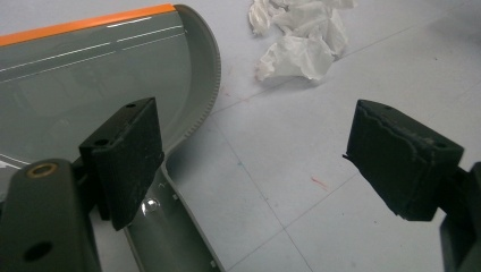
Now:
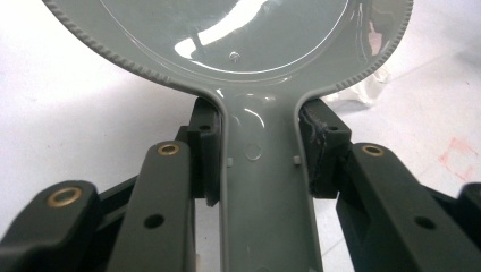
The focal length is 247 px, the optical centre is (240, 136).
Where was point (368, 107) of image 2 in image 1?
[314, 84]
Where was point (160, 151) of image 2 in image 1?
on the gripper
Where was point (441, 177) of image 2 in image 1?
hidden
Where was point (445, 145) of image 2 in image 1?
hidden
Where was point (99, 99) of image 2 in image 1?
out of view
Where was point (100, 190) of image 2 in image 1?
out of view
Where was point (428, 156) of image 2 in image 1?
hidden
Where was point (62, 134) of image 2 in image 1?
out of view
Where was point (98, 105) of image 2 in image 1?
out of view
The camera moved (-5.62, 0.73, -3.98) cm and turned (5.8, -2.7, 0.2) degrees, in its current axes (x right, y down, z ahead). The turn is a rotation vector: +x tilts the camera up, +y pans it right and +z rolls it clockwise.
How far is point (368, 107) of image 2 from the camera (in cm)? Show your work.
Same point in image 1: (314, 84)
Lens distortion: small
With the camera's turn undone = (314, 84) rotated by (-5.8, 2.7, -0.2) degrees = (325, 109)
Disparity in x = 325 - 368 = -43 px
Pixels from centre = 325 - 240 = 85 px
Depth = (focal length * move right - pixels from centre * move ahead) / disparity = (247 * (-5.62) - 85 * (-3.98)) / (-43) = (-1388.14 - (-338.3)) / (-43) = -1049.84 / (-43) = 24.4 cm
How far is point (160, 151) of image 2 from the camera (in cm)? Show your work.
Same point in image 1: it moves with the camera, so can't triangulate
Depth by eye ≈ 7.8 cm
